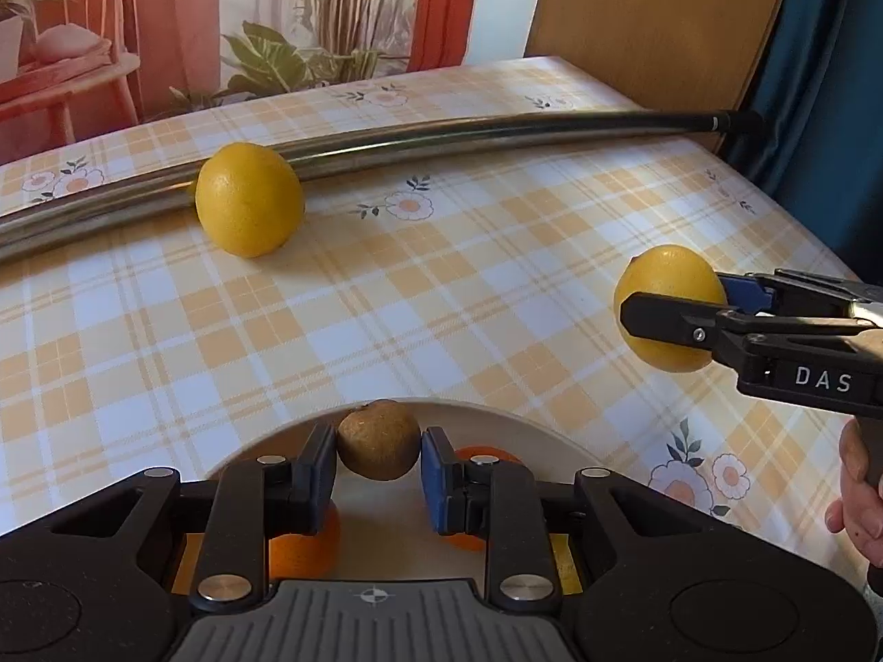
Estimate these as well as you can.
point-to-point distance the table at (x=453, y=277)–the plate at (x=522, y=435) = 11.5 centimeters
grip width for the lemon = 5.5 centimeters
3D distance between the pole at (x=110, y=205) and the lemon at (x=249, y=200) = 9.3 centimeters
